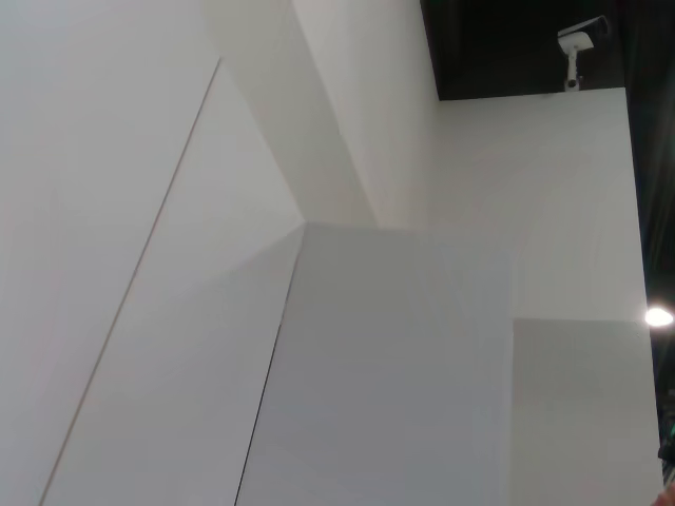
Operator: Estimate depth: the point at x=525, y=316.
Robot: About 2041 millimetres from the camera.
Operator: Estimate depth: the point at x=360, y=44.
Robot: About 1694 millimetres from the camera.
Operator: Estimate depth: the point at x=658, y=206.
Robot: About 3835 millimetres from the camera.
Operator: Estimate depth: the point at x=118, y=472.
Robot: About 696 millimetres from the camera.
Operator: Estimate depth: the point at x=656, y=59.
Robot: About 3115 millimetres from the camera.
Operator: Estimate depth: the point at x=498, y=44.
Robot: About 2603 millimetres from the camera.
